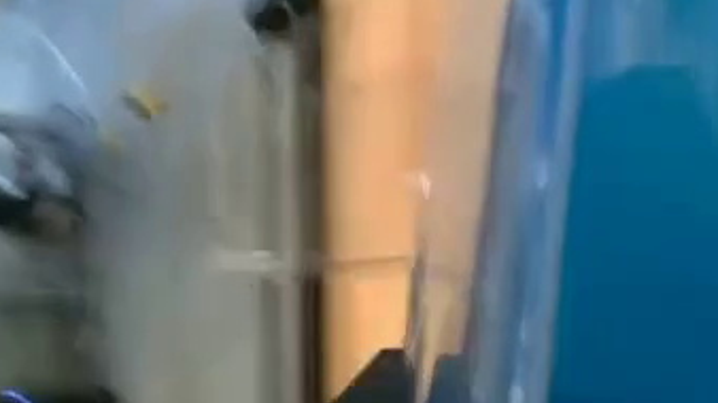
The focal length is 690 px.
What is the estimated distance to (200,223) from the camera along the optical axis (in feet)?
7.98

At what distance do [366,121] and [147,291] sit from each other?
2.29 meters

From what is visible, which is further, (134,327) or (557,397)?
(134,327)

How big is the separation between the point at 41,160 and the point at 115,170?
476 mm

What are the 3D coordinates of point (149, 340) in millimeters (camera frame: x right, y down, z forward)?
(-797, 531, 2571)

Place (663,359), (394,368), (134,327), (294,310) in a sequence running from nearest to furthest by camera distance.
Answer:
(663,359), (394,368), (294,310), (134,327)

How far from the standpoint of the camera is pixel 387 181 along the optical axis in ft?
1.72

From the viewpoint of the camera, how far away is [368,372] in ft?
0.31

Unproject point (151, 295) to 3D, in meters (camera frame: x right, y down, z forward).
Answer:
(-0.796, 0.365, 2.611)

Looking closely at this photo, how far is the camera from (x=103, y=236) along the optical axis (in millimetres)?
2993

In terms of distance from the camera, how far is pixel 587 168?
0.174 feet

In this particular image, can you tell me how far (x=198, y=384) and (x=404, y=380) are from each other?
233.8 centimetres

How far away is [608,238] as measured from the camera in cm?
5.2

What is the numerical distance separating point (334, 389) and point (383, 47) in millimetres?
270

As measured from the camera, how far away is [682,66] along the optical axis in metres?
0.05

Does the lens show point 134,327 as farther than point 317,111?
Yes

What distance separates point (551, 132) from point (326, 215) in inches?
20.32

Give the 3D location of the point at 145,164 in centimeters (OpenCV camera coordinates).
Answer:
(-86.8, -14.5, 281.3)

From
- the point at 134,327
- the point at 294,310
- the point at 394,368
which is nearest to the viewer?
the point at 394,368

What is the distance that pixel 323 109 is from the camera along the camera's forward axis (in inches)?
23.27

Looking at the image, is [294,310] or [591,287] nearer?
[591,287]

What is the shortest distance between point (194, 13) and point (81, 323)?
142.9 cm

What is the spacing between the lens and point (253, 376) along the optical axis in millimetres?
2070
